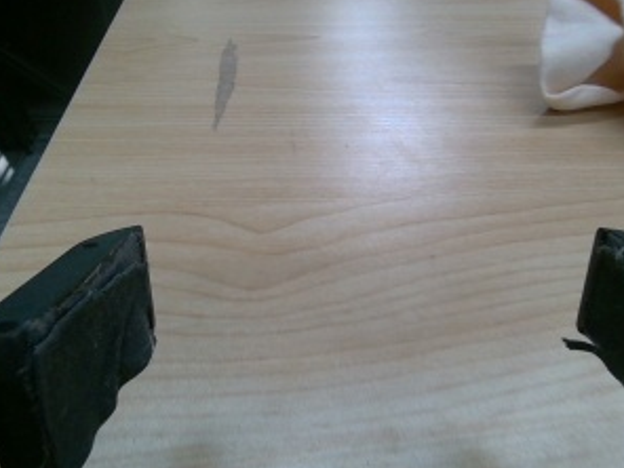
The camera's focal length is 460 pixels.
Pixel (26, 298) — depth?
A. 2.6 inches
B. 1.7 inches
A
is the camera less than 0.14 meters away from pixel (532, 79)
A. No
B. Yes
A
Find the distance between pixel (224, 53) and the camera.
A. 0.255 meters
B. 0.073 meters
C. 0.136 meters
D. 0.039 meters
A
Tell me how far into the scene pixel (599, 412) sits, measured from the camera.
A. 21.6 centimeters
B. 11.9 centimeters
B
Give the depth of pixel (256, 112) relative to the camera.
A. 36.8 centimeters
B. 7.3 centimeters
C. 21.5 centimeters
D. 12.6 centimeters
C
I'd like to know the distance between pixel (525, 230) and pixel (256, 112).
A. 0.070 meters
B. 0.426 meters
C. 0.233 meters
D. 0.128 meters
D
